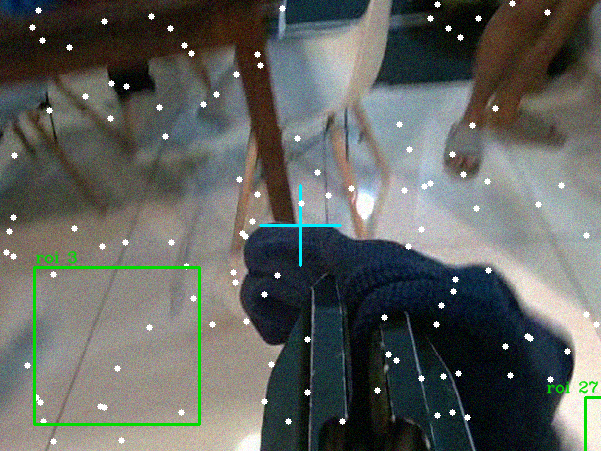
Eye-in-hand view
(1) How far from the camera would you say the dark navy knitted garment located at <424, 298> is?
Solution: 82 millimetres
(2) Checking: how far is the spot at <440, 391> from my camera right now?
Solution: 70 millimetres
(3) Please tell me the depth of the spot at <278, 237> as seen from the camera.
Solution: 139 millimetres
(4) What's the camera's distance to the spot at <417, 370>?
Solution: 71 millimetres
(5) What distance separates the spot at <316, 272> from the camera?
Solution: 123 millimetres
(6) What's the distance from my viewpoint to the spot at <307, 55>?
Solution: 927 millimetres
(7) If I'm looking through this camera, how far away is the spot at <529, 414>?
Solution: 91 millimetres
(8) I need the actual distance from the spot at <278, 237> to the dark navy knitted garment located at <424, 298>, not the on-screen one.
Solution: 65 millimetres
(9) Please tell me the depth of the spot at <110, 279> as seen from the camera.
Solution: 1067 millimetres
